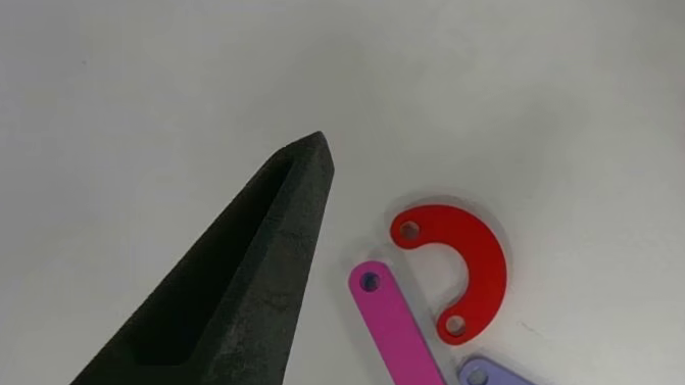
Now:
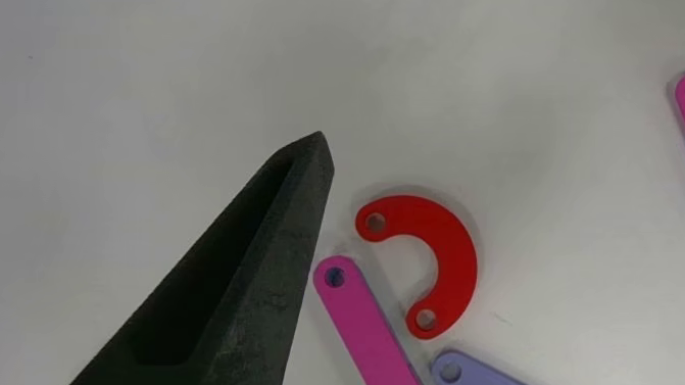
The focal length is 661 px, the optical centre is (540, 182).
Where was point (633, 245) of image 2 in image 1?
[657, 260]
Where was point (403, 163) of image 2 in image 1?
[438, 174]
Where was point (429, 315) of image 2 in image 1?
[458, 321]
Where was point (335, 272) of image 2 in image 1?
[369, 277]
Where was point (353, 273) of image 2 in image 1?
[387, 278]
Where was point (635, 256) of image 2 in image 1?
[659, 271]
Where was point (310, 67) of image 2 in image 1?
[352, 79]
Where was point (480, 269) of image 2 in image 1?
[509, 278]
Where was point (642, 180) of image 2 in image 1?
[668, 197]
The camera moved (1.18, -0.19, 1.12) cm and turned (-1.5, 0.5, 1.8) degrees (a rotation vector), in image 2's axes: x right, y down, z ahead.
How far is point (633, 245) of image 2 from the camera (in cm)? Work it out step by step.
In image 1: (657, 260)
Lens distortion: small
Without the rotation = (657, 260) rotated by (1.5, -0.5, -1.8) degrees = (653, 239)
Parallax in x = 653 − 633 = 20 px
Pixels from centre = 653 − 540 = 113 px
Depth = (focal length × move right − pixels from centre × move ahead) ÷ parallax = (661 × 1.18 − 113 × 1.12) ÷ 20 = (779.98 − 126.56) ÷ 20 = 653.42 ÷ 20 = 32.7 cm
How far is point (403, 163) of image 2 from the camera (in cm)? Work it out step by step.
In image 1: (438, 174)
Lens distortion: small
Without the rotation = (438, 174) rotated by (1.5, -0.5, -1.8) degrees = (432, 160)
Parallax in x = 432 − 403 = 29 px
Pixels from centre = 432 − 540 = -108 px
Depth = (focal length × move right − pixels from centre × move ahead) ÷ parallax = (661 × 1.18 − (-108) × 1.12) ÷ 29 = (779.98 − (-120.96)) ÷ 29 = 900.94 ÷ 29 = 31.1 cm
